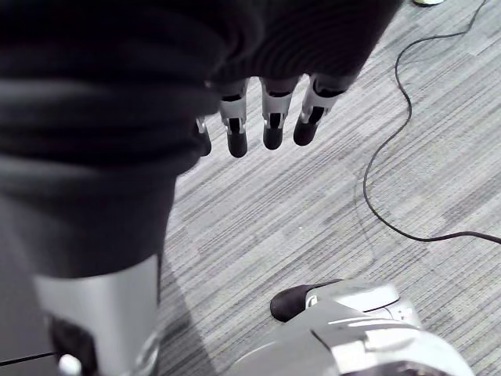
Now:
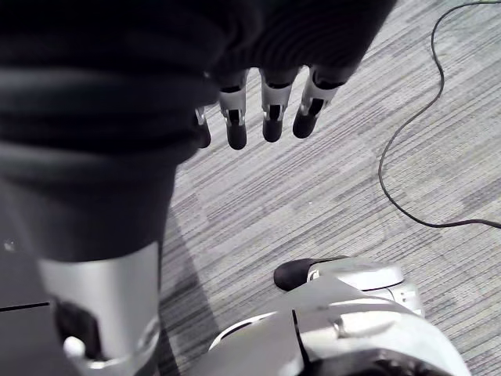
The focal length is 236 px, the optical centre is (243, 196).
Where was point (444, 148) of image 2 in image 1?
[419, 167]
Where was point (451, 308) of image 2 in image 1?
[449, 323]
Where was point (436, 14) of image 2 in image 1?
[397, 49]
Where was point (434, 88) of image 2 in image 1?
[403, 113]
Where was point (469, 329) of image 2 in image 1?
[469, 343]
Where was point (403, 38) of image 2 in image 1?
[369, 72]
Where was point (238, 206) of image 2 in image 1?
[229, 236]
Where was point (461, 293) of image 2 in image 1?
[456, 307]
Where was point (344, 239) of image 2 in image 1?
[336, 262]
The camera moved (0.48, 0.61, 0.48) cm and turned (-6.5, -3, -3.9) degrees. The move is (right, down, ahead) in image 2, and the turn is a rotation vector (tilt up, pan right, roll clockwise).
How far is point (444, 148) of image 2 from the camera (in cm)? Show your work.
Match in image 1: (419, 167)
Lens distortion: small
Corrected for the turn = (419, 167) rotated by (6.5, 3, 3.9) degrees = (445, 151)
Shift in y = 151 − 148 = 3 px, too small to triangulate
Estimated depth ≈ 53.0 cm
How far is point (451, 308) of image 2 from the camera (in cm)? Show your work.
Match in image 1: (449, 323)
Lens distortion: small
Corrected for the turn = (449, 323) rotated by (6.5, 3, 3.9) degrees = (451, 309)
Shift in y = 309 − 308 = 1 px, too small to triangulate
Estimated depth ≈ 46.0 cm
